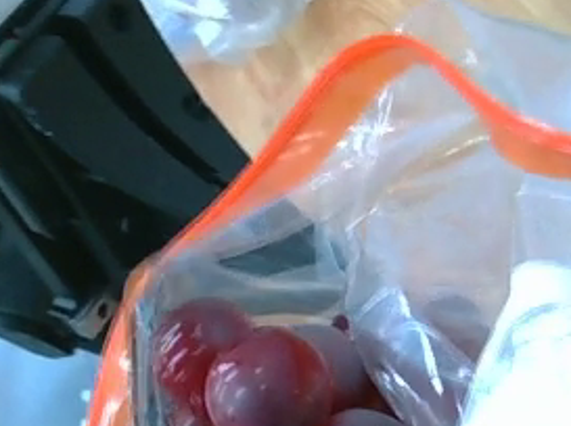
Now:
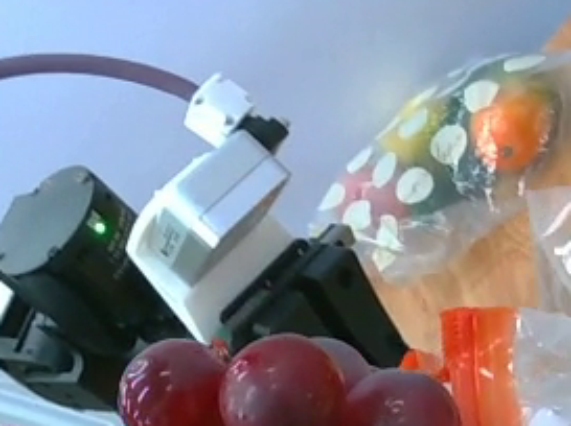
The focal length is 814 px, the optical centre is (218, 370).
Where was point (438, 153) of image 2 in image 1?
out of view
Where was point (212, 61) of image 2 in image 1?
out of view
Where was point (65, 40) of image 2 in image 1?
out of view
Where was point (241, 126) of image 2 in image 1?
out of view
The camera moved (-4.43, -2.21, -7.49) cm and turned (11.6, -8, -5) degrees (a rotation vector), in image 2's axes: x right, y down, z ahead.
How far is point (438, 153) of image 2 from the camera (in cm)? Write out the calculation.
Same point in image 1: out of view, so can't triangulate
Depth by eye: about 60.6 cm
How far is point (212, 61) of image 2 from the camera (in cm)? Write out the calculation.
Same point in image 1: out of view, so can't triangulate
Depth by eye: about 74.4 cm
